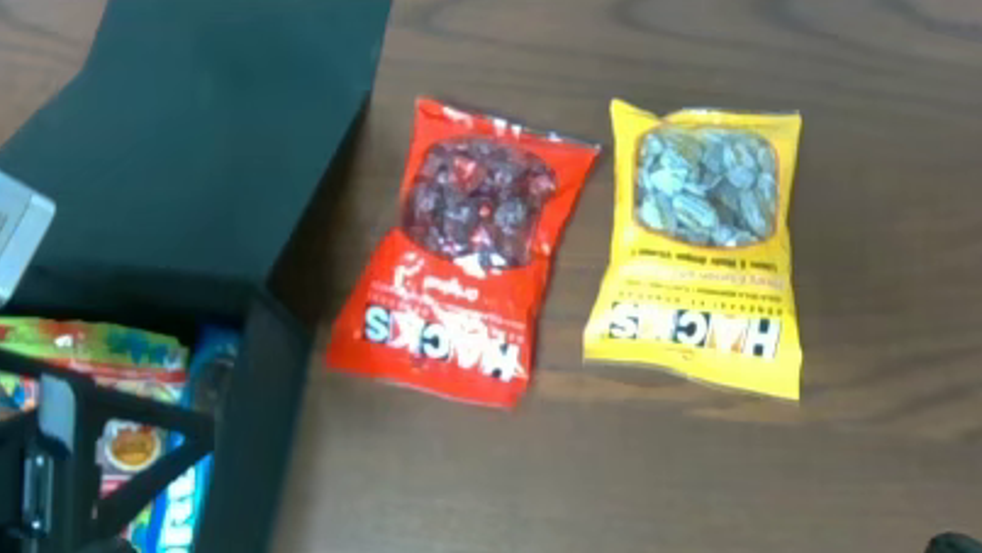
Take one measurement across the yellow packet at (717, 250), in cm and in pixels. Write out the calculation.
Actual size ~ 9.3 cm
Endpoints: (612, 242), (787, 256)
Size in pixels = sqrt((787 - 612)**2 + (256 - 242)**2) = 176 px
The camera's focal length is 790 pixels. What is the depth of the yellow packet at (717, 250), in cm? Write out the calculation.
Distance = focal length * actual size / size in pixels = 790 * 9.3 / 176 = 41.7 cm
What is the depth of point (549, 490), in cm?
41.8
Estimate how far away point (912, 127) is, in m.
0.467
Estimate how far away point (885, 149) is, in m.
0.464
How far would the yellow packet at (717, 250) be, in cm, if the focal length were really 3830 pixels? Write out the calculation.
Distance = focal length * actual size / size in pixels = 3830 * 9.3 / 176 = 202.4 cm
